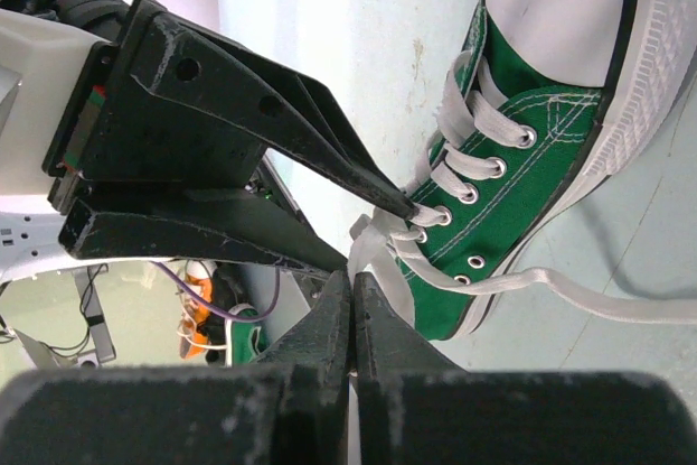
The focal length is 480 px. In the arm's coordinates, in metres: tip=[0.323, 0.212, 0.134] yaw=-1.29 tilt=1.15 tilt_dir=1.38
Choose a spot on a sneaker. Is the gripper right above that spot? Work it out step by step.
Sneaker: pixel (566, 74)
Going straight down, the gripper lands at: (627, 199)
Gap right in the picture ≈ -0.003 m
Gap up in the picture ≈ 0.054 m
Picture right, in the arm's axes = (cos(yaw), sin(yaw)) = (cos(-1.29), sin(-1.29)) = (0.277, -0.961)
Picture up, in the arm's axes = (-sin(yaw), cos(yaw)) = (0.961, 0.277)
Move = gap right * picture right + gap up * picture up = -0.003 * (0.277, -0.961) + 0.054 * (0.961, 0.277) = (0.051, 0.018) m
New position = tip + move = (0.323, 0.212) + (0.051, 0.018) = (0.374, 0.230) m
Distance to move = sqrt(0.051^2 + 0.018^2) = 0.054 m
Lined up (within 0.02 m)? 0.054 >= 0.02, so no
